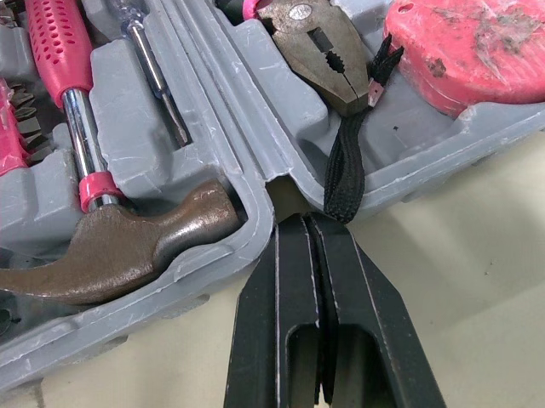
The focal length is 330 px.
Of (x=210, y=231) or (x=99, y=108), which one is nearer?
(x=210, y=231)

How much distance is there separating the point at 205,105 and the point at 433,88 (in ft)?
0.236

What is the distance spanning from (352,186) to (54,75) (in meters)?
0.110

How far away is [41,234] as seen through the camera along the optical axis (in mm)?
99

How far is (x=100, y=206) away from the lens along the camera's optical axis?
94 millimetres

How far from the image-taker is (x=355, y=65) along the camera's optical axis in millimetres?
107

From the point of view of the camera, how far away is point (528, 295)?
10.1cm

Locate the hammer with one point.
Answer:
(119,246)

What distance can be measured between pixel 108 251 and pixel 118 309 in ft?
0.051

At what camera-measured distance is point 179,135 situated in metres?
0.106

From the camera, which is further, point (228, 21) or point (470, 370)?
point (228, 21)

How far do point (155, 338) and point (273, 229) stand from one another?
0.182 ft

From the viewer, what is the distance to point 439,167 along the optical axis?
8.5 cm

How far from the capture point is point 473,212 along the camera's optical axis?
0.359 ft

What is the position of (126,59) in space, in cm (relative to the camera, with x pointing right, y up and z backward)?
(-5.2, 5.2, -11.7)

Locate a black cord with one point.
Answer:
(345, 169)

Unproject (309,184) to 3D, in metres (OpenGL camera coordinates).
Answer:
(0.009, 0.006, -0.088)

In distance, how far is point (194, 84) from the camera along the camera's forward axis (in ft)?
0.347
